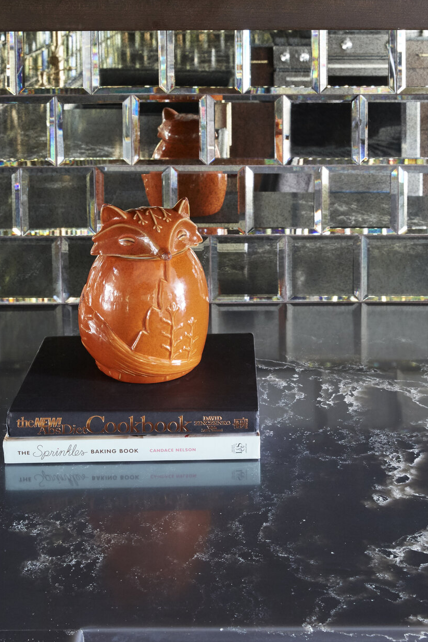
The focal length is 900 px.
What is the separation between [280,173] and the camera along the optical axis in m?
1.76

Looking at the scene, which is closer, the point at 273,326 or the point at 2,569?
the point at 2,569

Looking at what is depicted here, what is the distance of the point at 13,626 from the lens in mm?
727

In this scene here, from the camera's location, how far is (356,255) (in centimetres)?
181

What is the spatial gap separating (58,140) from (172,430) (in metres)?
0.89

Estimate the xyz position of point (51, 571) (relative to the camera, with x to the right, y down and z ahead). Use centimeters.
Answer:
(-15, 23, 82)

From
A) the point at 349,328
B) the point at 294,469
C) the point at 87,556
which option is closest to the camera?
the point at 87,556

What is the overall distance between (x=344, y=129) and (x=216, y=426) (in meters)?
0.88

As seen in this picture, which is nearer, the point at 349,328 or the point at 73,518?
the point at 73,518

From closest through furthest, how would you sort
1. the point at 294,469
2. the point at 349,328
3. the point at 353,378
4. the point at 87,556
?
the point at 87,556, the point at 294,469, the point at 353,378, the point at 349,328

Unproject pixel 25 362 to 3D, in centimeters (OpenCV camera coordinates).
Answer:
(-31, 7, 150)

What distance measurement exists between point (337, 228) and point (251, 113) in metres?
0.28

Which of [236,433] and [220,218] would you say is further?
[220,218]

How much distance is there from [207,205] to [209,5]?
68cm

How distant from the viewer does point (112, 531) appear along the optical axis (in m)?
0.90

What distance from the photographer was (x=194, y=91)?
1.72m

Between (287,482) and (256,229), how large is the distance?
0.87 m

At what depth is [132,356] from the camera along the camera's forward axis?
3.67 feet

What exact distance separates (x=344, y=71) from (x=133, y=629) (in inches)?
49.9

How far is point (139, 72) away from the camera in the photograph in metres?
1.72

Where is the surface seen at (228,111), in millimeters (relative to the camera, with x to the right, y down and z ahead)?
(28, -395, 1735)

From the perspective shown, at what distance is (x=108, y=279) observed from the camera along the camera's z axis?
1.11 meters

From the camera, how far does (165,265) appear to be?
1.10 m
